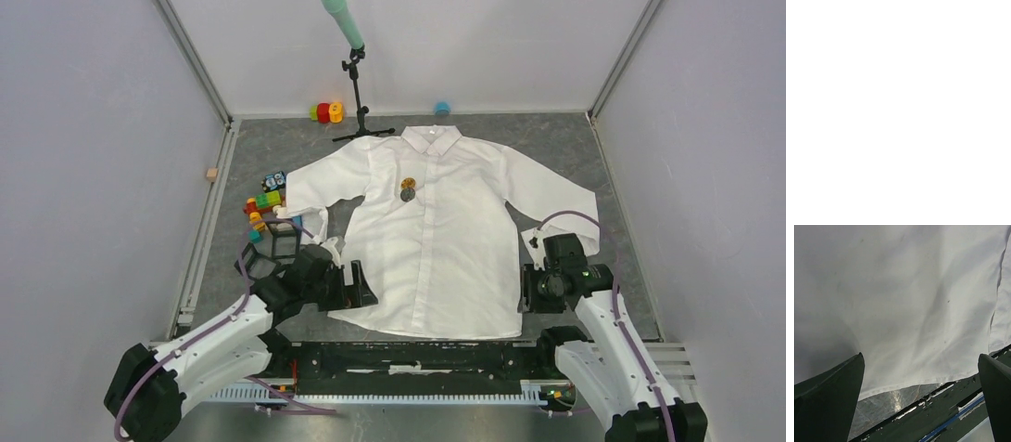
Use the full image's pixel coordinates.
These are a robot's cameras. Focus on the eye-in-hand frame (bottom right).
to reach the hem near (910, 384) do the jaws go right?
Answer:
no
